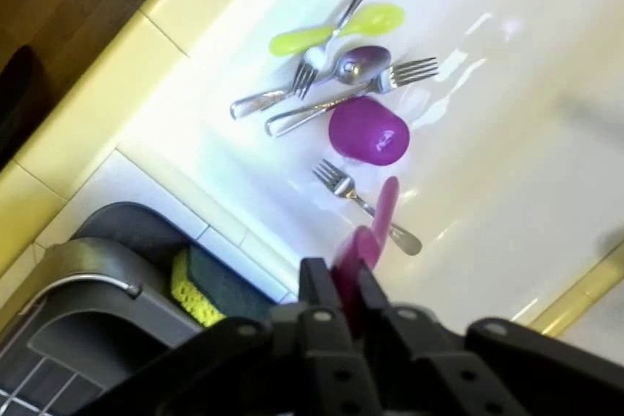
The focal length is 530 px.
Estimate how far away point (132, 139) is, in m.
0.449
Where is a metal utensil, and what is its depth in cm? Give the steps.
Pixel: (408, 72)
Edges: (266, 128), (436, 62)
Size in the image = sqrt((436 - 266)^2 + (128 - 62)^2) = 182 px
Physical size: about 22.3 cm
Depth = focal length * physical size / size in the image = 530 * 22.3 / 182 = 64.9 cm
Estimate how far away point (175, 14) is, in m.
0.404
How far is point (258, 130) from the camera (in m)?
0.635
